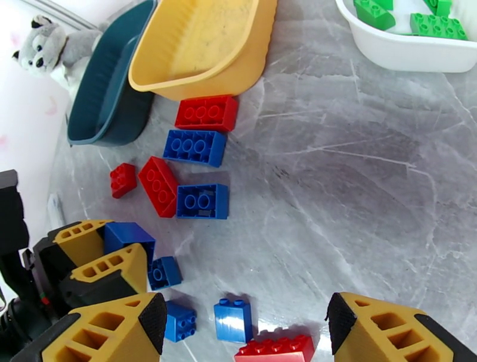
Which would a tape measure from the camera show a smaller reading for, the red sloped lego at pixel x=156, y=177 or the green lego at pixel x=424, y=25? The green lego.
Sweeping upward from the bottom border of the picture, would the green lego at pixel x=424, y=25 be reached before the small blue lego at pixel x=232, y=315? No.
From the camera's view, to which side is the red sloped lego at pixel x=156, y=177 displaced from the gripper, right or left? Left.
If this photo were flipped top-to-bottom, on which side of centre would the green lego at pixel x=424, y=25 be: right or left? Right.
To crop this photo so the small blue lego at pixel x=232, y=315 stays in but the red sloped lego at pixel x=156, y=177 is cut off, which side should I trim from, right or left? Left.
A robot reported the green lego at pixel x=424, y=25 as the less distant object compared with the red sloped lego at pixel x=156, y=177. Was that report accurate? Yes.
